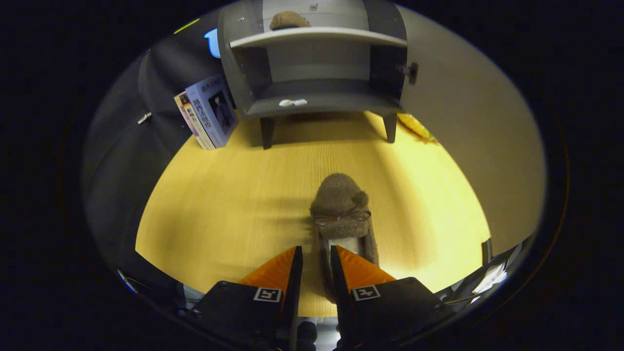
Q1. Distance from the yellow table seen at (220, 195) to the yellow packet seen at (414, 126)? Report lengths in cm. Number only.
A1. 55.3

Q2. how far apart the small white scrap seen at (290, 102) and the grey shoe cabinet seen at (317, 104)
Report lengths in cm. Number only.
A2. 6.0

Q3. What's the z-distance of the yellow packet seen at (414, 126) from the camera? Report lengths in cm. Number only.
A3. 38.1

